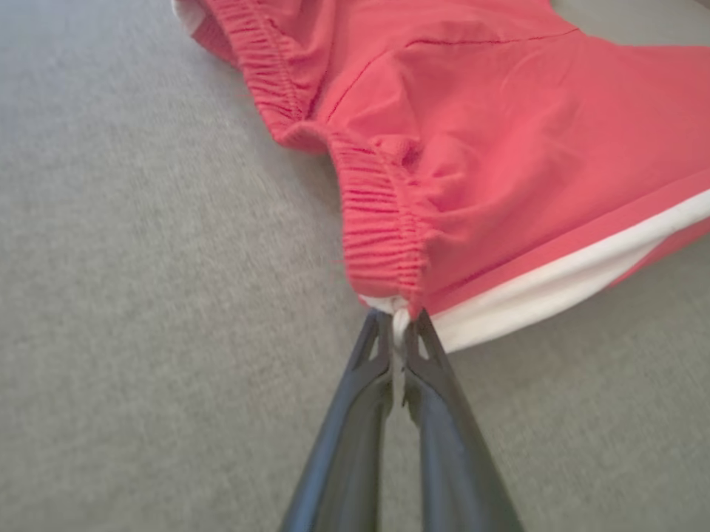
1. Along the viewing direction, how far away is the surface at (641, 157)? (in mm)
About 171 mm
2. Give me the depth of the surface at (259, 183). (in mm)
About 150 mm
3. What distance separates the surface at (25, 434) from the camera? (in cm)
About 10.3 cm
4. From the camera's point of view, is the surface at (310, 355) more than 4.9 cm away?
Yes
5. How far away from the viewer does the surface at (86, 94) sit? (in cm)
About 16.6 cm
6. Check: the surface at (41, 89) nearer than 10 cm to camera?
No
